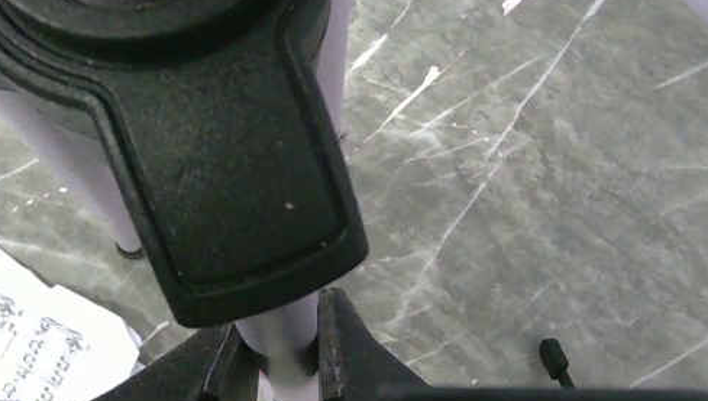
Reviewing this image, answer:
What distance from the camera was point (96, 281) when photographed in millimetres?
354

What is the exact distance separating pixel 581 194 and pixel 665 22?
5.41 inches

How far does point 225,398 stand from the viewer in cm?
8.6

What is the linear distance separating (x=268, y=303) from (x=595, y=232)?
14.06 inches

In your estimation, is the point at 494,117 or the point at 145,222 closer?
the point at 145,222

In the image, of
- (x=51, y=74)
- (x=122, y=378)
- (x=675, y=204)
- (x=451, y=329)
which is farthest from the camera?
(x=675, y=204)

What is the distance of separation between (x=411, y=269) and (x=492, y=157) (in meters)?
0.089

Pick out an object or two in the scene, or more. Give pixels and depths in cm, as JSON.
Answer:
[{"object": "table", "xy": [633, 167], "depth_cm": 40.6}, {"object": "music stand", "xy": [230, 174], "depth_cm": 6.9}]

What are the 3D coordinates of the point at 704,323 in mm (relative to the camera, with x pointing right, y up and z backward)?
(211, -74, -387)

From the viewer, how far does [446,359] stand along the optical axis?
366 millimetres

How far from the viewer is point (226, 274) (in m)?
0.071

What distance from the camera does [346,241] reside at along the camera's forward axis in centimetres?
7.2

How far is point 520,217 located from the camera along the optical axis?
39.1 centimetres

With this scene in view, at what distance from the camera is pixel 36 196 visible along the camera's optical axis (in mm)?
362

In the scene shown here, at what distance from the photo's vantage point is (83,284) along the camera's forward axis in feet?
1.159

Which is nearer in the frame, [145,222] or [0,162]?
[145,222]

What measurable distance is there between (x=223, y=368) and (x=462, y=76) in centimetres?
34.5

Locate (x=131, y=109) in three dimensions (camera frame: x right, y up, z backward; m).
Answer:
(-0.024, 0.010, -0.067)
